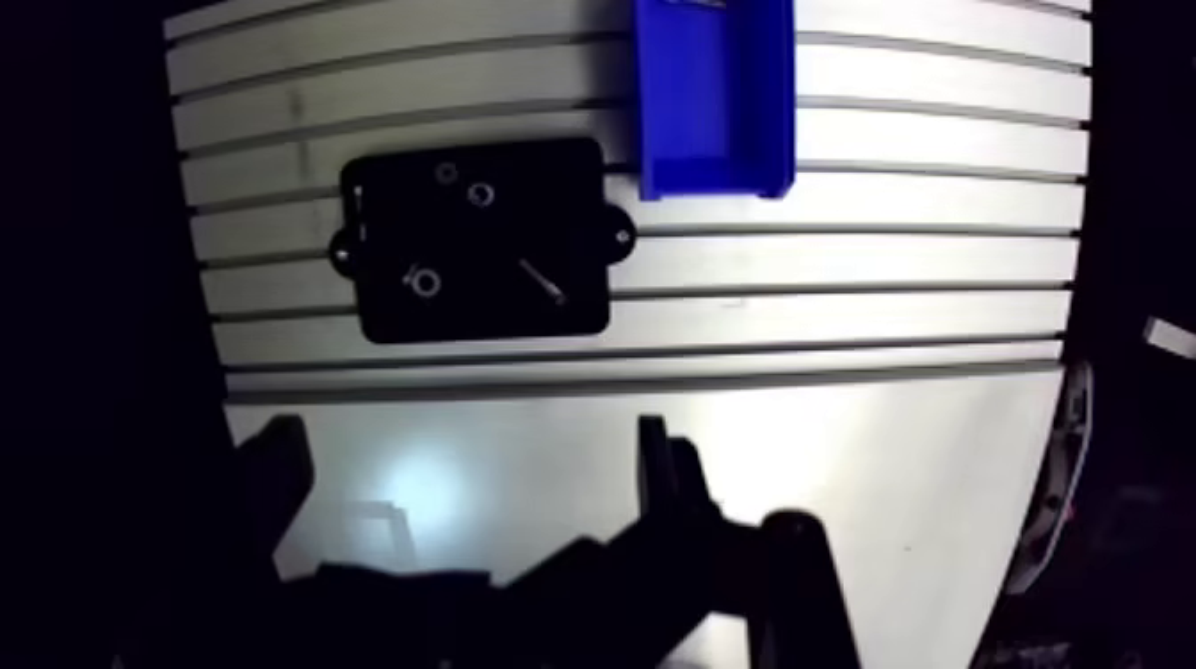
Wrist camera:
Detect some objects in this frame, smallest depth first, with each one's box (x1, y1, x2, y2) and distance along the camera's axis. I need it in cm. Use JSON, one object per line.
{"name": "blue plastic bin", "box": [635, 0, 796, 199], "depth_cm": 47.1}
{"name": "metal screw", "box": [434, 162, 459, 185], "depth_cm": 49.4}
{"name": "metal screw", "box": [466, 183, 495, 208], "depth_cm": 50.0}

